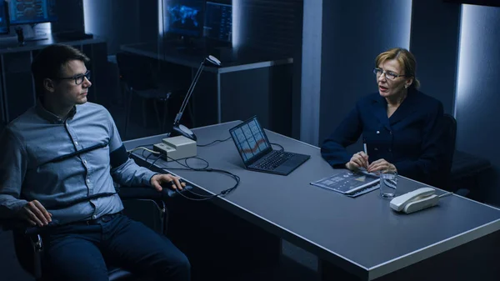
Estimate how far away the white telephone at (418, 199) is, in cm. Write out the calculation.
Opposite edges: (390, 208), (436, 194)
Real size across the line of sight ≈ 17.3 cm
Size in pixels = √((436 - 390)² + (208 - 194)²) = 48 px
Focal length ≈ 690 px
Distance from the camera = focal length · real size / size in pixels = 690 · 17.3 / 48 = 248.7 cm
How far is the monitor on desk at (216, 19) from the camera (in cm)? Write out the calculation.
Opposite edges: (217, 3), (217, 40)
Real size across the line of sight ≈ 29.5 cm
Size in pixels = 40 - 3 = 37 px
Distance from the camera = focal length · real size / size in pixels = 690 · 29.5 / 37 = 550.1 cm
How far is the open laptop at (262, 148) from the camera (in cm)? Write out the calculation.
Opposite edges: (231, 128), (291, 172)
Real size across the line of sight ≈ 33.7 cm
Size in pixels = √((291 - 231)² + (172 - 128)²) = 74 px
Distance from the camera = focal length · real size / size in pixels = 690 · 33.7 / 74 = 314.2 cm
